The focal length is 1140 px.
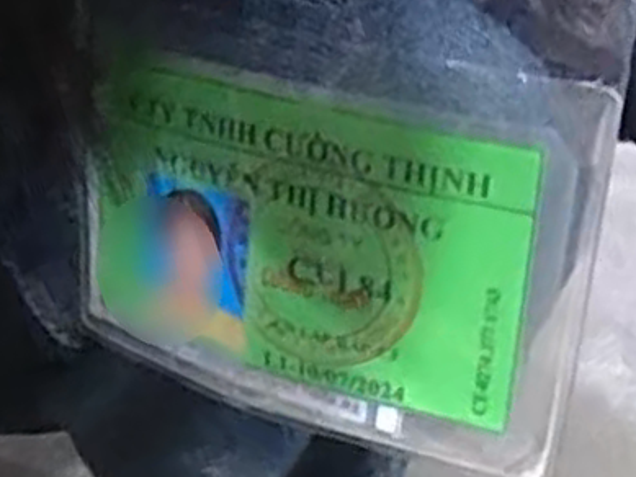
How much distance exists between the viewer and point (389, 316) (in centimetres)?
19.1

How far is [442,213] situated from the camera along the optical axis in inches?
7.10

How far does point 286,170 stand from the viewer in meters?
0.191

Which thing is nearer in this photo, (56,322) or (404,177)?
(404,177)

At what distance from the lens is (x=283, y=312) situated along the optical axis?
0.200m

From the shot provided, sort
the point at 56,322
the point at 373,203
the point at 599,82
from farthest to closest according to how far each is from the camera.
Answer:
the point at 56,322, the point at 373,203, the point at 599,82

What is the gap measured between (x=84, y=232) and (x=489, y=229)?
0.278 ft

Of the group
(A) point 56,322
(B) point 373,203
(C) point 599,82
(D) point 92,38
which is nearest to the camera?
(C) point 599,82

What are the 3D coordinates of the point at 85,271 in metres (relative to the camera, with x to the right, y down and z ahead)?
(-0.046, 0.007, 0.225)

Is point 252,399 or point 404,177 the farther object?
point 252,399

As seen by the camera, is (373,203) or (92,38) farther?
(92,38)

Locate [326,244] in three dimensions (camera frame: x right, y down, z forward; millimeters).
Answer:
(1, 1, 191)

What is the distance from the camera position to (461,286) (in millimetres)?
184

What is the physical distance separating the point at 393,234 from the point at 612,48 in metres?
0.046

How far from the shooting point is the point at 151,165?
206 mm

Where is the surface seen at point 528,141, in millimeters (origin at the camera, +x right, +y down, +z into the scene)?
(31, -15, 171)

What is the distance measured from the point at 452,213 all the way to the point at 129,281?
0.069 meters

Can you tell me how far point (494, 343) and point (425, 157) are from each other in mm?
33

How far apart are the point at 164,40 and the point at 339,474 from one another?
5.39 inches

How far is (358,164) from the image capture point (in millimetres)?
184

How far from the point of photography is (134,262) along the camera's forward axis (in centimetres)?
21.5

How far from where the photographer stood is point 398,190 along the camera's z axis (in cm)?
18.2
